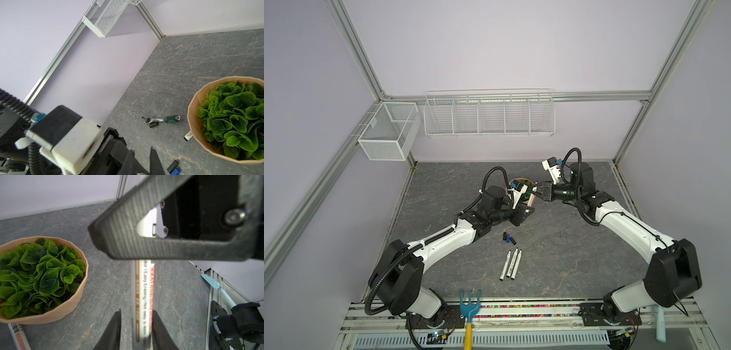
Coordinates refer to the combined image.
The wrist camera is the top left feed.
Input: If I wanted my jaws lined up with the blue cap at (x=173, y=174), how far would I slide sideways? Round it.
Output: right by 9 centimeters
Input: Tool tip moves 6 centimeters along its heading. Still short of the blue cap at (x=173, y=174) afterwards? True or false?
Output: true
